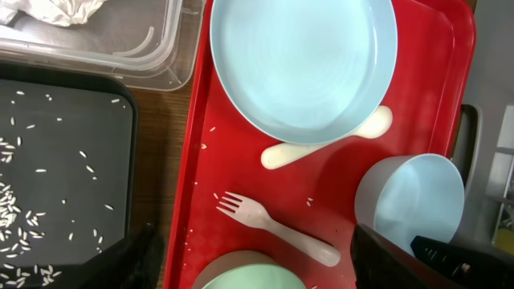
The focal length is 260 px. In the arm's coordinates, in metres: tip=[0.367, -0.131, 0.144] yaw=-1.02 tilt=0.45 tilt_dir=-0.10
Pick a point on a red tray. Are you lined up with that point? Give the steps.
Red tray: at (222, 168)
Going straight down, the gripper lands at: (209, 165)
Gap right in the image ≈ 0.011 m
Gap up in the image ≈ -0.002 m
Image right, in the arm's axes = (cos(yaw), sin(yaw)) = (cos(-1.02), sin(-1.02)) = (0.523, -0.852)
Image up, in the arm's axes = (-sin(yaw), cos(yaw)) = (0.852, 0.523)
Move = gap right × image right + gap up × image up = 0.011 × (0.523, -0.852) + (-0.002) × (0.852, 0.523) = (0.004, -0.010) m
Goal = tip + move = (0.367, -0.131) + (0.004, -0.010) = (0.371, -0.141) m
Distance to move = √(0.004² + (-0.010)²) = 0.011 m
Lined up (within 0.02 m)? 0.011 < 0.02, so yes
